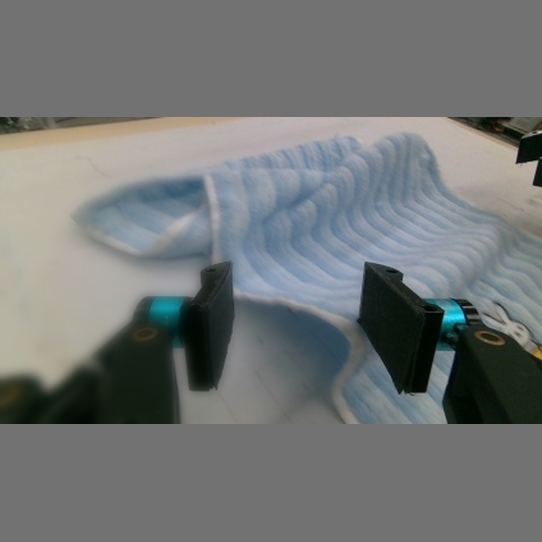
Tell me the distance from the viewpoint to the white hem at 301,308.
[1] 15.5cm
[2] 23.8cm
1

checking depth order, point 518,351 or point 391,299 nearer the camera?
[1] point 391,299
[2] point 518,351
2

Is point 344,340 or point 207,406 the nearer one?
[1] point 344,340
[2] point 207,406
2

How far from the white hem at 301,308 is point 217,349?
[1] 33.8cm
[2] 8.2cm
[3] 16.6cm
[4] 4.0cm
2

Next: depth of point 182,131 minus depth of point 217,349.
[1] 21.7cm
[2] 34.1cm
1

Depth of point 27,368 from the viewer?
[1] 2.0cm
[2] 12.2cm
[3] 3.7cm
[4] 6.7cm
2

